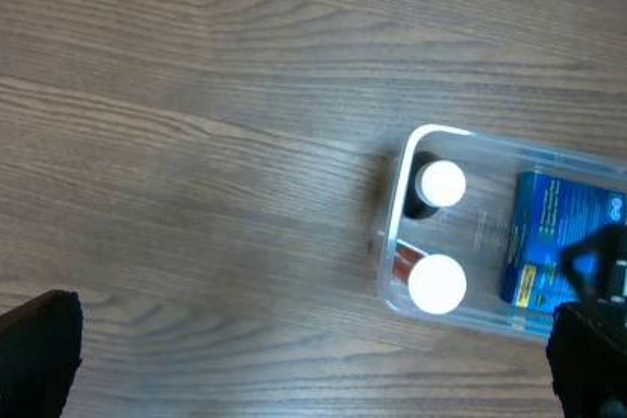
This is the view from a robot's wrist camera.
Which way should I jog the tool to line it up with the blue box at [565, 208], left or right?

Right.

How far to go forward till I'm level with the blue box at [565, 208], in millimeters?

274 millimeters.

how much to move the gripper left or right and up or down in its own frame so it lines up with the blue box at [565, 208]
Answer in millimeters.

210 millimeters to the right; 154 millimeters down.

